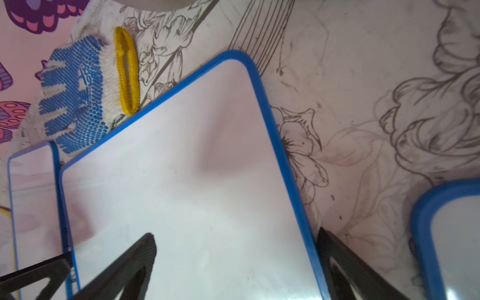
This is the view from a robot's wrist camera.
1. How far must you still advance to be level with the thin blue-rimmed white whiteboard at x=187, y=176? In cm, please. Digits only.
5.1
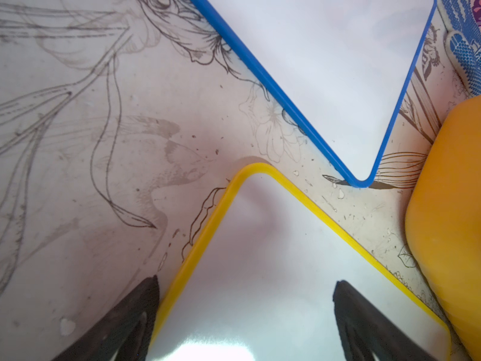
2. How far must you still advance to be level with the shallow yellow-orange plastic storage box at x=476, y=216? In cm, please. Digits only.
5.4
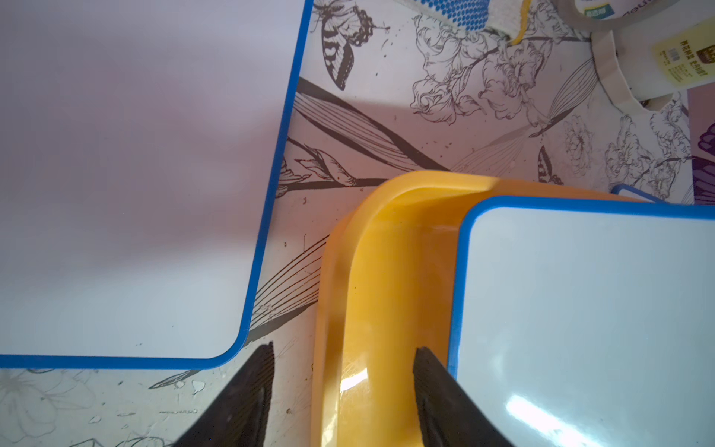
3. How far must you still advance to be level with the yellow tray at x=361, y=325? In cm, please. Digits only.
6.7
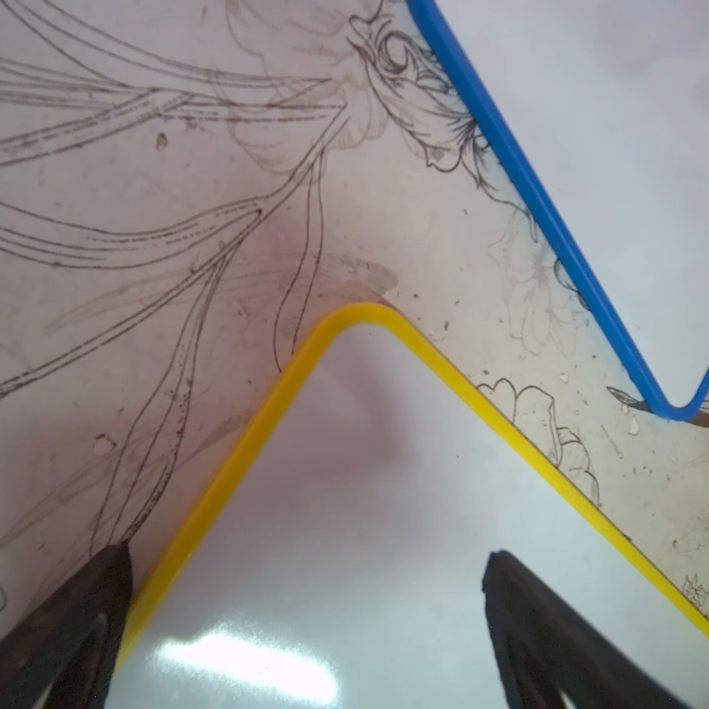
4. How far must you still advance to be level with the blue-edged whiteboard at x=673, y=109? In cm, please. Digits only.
13.2
